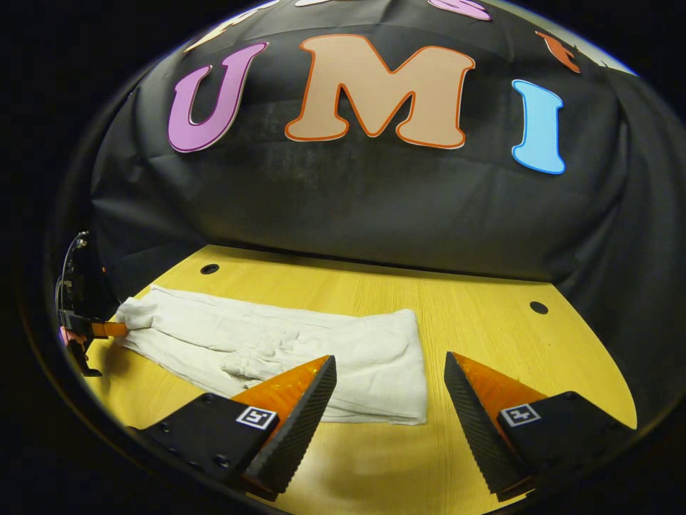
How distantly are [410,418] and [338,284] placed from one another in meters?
0.396

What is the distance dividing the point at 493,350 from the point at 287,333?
36.9cm

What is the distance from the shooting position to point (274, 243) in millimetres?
638

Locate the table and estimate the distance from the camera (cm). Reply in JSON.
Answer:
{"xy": [502, 336], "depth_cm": 35.5}

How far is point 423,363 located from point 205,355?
34.3 centimetres

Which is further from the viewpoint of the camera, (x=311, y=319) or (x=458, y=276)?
(x=458, y=276)

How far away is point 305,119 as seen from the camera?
381mm

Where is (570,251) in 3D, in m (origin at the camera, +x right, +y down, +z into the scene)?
(0.674, -0.028, 0.433)

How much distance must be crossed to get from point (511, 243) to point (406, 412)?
51.5 cm

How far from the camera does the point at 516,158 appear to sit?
0.369 m

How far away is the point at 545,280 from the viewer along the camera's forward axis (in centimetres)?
51.2

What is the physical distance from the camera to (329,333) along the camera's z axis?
325 millimetres

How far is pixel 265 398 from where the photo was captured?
0.296 ft

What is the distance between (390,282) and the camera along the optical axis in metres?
0.572

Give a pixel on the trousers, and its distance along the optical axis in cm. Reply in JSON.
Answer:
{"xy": [274, 343], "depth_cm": 29.5}

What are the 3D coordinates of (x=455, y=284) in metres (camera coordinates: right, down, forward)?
(0.299, 0.082, 0.554)

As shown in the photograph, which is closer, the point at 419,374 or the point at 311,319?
the point at 419,374

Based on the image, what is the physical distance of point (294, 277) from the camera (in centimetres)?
59.0
